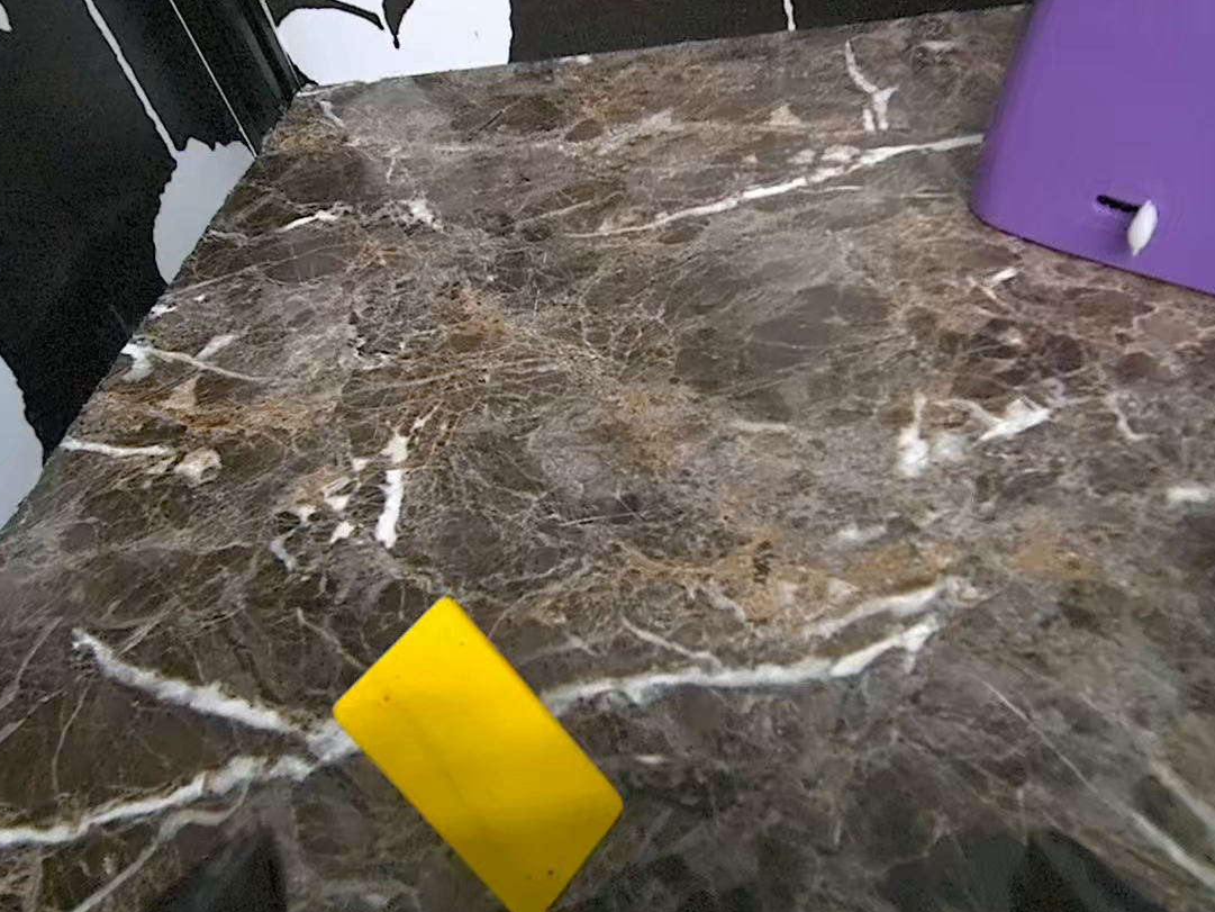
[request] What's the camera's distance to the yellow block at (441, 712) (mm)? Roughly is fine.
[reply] Close to 144 mm.
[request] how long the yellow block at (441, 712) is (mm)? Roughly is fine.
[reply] Maybe 57 mm.
